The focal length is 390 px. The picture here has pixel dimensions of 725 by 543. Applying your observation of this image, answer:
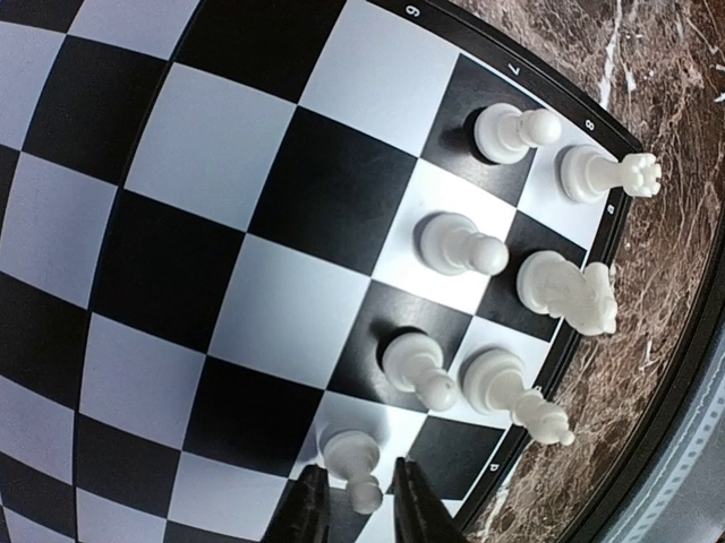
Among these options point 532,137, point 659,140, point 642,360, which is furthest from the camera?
point 642,360

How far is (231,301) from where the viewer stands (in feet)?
0.289

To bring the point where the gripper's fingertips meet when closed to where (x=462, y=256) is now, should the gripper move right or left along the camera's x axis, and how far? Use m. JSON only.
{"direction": "right", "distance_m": 0.021}

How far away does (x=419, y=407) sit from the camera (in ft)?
0.343

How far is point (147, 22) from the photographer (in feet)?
0.231

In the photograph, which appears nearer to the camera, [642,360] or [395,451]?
[395,451]

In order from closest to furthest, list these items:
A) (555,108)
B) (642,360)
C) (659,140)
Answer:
(555,108), (659,140), (642,360)

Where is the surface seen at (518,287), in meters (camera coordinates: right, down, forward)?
(0.046, 0.004, 0.101)

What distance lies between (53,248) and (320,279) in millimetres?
68

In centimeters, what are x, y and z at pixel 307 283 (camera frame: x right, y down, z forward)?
(-1.1, 0.2, 9.1)

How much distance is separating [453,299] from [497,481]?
0.243 ft

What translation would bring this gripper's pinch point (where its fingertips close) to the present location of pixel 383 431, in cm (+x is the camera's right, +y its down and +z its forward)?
(0.6, -0.9, 1.1)

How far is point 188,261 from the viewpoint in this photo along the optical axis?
0.084m

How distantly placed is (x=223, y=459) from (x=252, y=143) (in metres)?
0.083

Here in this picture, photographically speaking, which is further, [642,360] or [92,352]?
[642,360]

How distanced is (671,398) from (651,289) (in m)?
0.084

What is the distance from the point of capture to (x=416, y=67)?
86mm

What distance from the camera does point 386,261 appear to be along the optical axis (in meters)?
0.094

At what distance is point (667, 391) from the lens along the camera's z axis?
0.526 ft

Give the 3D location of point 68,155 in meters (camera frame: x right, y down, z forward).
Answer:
(-0.068, -0.028, 0.073)

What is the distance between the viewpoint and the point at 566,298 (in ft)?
0.284

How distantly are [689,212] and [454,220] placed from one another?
0.482 feet

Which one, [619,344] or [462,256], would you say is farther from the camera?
[619,344]

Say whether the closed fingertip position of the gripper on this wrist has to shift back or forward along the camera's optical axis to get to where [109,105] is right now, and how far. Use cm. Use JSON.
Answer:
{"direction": "back", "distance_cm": 2.0}

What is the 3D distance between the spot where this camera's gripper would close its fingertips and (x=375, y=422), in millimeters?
17

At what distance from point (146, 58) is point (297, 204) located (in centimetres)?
5.2

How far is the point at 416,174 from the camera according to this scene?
9.1 cm
